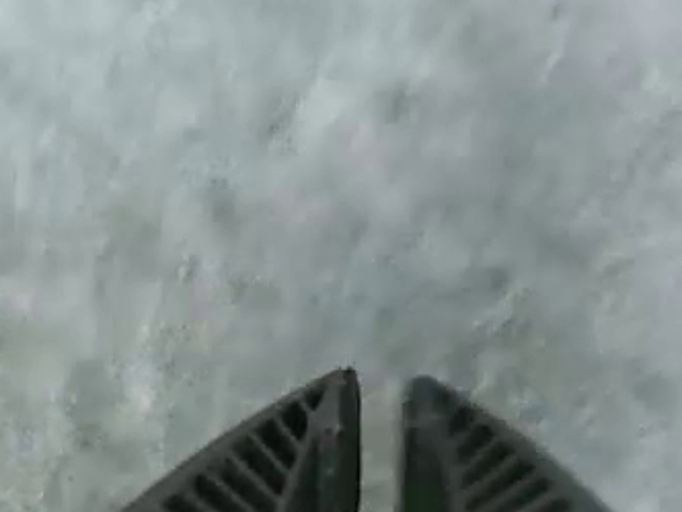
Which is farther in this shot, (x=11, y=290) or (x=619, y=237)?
(x=619, y=237)

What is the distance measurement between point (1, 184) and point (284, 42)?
57mm

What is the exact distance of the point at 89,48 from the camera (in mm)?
171

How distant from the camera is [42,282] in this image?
16.1cm

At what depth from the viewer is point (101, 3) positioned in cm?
17.4

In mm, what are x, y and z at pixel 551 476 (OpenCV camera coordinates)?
(24, 25, 104)

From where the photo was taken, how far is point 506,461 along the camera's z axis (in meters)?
0.108

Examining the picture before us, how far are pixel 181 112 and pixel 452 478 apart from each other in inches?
3.66

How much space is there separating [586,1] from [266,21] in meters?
0.070

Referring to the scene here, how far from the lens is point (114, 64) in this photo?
0.563 feet

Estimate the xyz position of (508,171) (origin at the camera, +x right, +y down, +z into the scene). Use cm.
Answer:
(3.3, -1.7, 18.3)

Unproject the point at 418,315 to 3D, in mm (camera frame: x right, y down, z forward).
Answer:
(14, 11, 173)

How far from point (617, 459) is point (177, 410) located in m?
0.083

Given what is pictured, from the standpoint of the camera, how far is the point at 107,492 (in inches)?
6.10

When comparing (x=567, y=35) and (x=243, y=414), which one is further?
(x=567, y=35)

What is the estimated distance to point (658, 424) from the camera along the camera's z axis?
17.8 cm

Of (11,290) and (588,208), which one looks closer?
(11,290)

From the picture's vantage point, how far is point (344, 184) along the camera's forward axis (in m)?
0.175

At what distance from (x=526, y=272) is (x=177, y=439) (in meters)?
0.072

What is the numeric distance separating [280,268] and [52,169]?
0.139 ft

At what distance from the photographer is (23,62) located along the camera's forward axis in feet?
0.553
